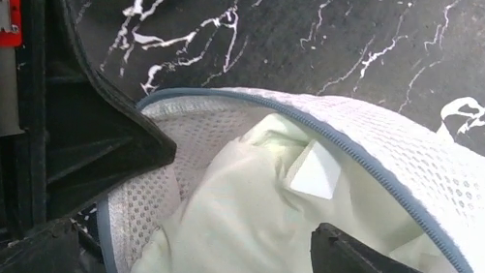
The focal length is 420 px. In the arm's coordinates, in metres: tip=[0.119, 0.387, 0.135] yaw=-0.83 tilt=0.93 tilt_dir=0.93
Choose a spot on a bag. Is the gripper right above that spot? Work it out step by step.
Bag: at (293, 161)
Going straight down, the gripper lands at: (197, 230)
Error right in the picture ≈ 0.035 m
Error up in the picture ≈ 0.025 m
Picture right, in the arm's axes = (cos(yaw), sin(yaw)) = (cos(-0.83), sin(-0.83)) = (0.675, -0.738)
Picture up, in the arm's axes = (-sin(yaw), cos(yaw)) = (0.738, 0.675)
Move = error right × picture right + error up × picture up = 0.035 × (0.675, -0.738) + 0.025 × (0.738, 0.675) = (0.042, -0.009) m
Target = tip + move = (0.119, 0.387) + (0.042, -0.009) = (0.161, 0.378) m
Length of the move = √(0.042² + (-0.009)²) = 0.043 m
Lined up (within 0.02 m)? 0.043 ≥ 0.02, so no
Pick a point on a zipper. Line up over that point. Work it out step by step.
Zipper: at (348, 146)
Going straight down, the gripper lands at: (197, 230)
Error right in the picture ≈ 0.053 m
Error up in the picture ≈ 0.029 m
Picture right, in the arm's axes = (cos(yaw), sin(yaw)) = (cos(-0.83), sin(-0.83)) = (0.675, -0.738)
Picture up, in the arm's axes = (-sin(yaw), cos(yaw)) = (0.738, 0.675)
Move = error right × picture right + error up × picture up = 0.053 × (0.675, -0.738) + 0.029 × (0.738, 0.675) = (0.057, -0.020) m
Target = tip + move = (0.119, 0.387) + (0.057, -0.020) = (0.176, 0.367) m
Length of the move = √(0.057² + (-0.020)²) = 0.060 m
Already lined up (within 0.02 m)? 0.060 ≥ 0.02, so no
